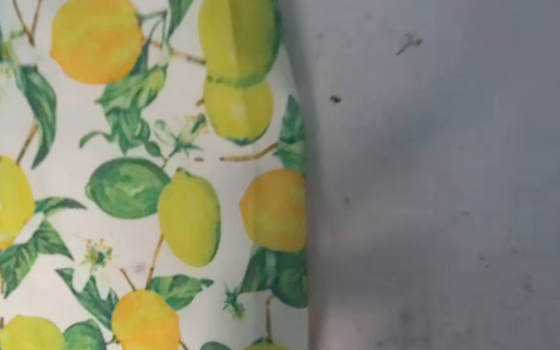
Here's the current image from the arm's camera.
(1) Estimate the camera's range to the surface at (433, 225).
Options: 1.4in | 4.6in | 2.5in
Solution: 4.6in
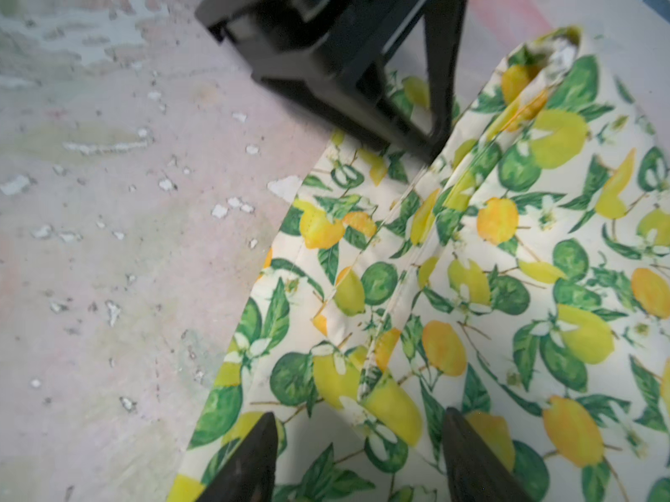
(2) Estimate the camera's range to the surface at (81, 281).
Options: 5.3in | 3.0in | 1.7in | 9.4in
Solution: 5.3in
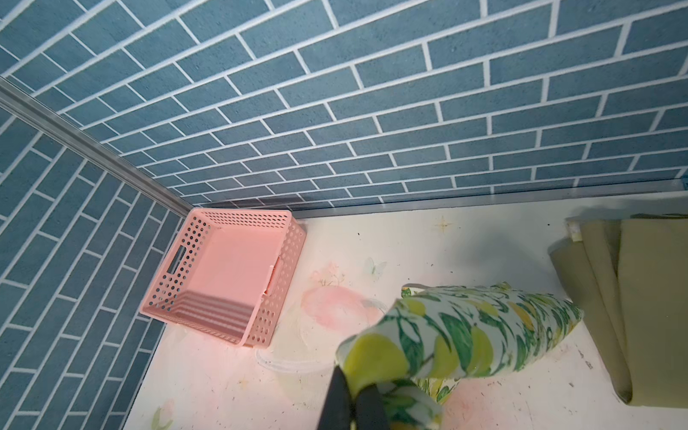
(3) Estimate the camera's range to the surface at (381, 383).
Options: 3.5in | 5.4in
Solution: 3.5in
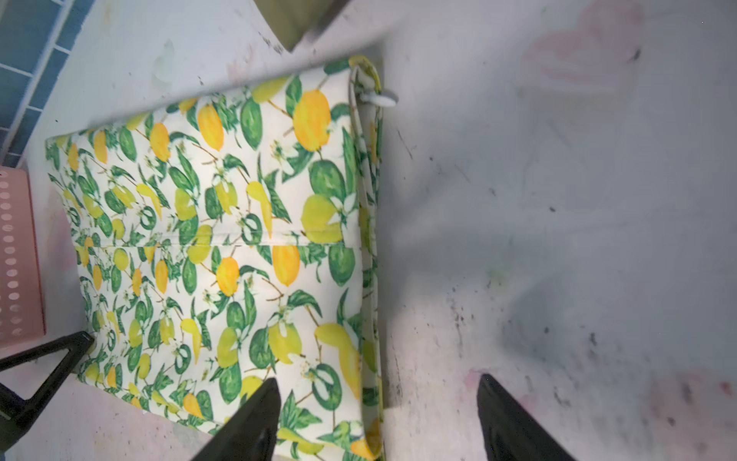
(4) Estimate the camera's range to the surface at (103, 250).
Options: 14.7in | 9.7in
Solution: 9.7in
